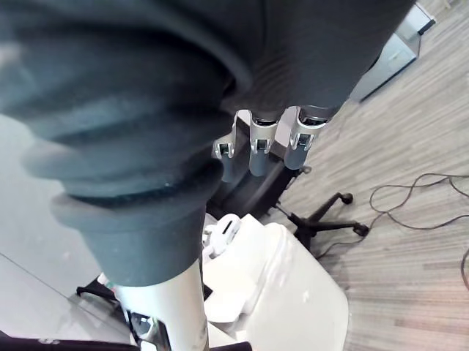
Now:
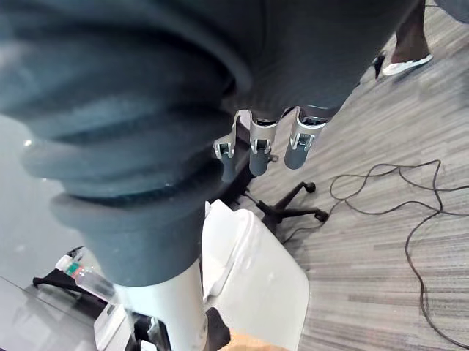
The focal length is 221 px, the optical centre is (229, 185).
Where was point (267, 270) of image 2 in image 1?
[301, 288]
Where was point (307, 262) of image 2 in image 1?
[346, 280]
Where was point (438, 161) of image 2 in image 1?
out of view
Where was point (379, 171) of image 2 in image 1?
[427, 181]
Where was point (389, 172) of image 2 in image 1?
[438, 183]
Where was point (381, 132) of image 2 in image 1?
[426, 138]
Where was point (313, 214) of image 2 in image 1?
[351, 228]
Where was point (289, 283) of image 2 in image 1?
[327, 303]
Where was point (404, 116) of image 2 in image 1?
[452, 120]
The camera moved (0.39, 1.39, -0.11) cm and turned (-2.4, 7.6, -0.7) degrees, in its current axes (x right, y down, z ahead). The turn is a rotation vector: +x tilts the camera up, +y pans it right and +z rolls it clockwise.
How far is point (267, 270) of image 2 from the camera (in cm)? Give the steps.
Match in image 1: (301, 288)
Lens distortion: small
Corrected for the turn = (301, 288) rotated by (2.4, -7.6, 0.7) degrees = (268, 274)
Shift in y = 274 − 270 = 4 px, too small to triangulate
Depth ≈ 78.5 cm
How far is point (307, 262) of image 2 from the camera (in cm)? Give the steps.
Match in image 1: (346, 280)
Lens distortion: small
Corrected for the turn = (346, 280) rotated by (2.4, -7.6, 0.7) degrees = (308, 265)
Shift in y = 265 − 262 = 3 px, too small to triangulate
Depth ≈ 96.7 cm
